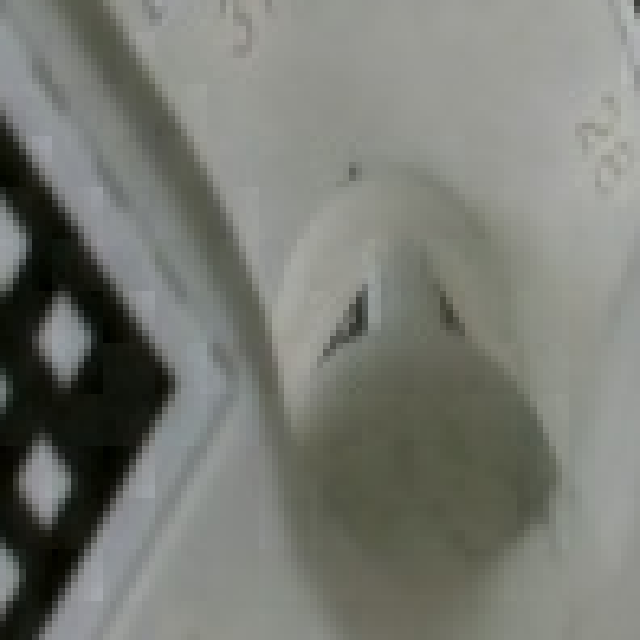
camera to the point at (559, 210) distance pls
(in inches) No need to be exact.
Somewhere near 7in.
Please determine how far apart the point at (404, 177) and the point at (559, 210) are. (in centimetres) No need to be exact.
About 3cm, straight-line.
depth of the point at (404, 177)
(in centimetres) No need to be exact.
That's 17cm.
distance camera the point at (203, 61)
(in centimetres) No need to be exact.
Estimated at 17cm.
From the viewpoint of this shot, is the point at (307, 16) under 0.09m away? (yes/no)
no
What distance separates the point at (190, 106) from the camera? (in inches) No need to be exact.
Somewhere near 7in.
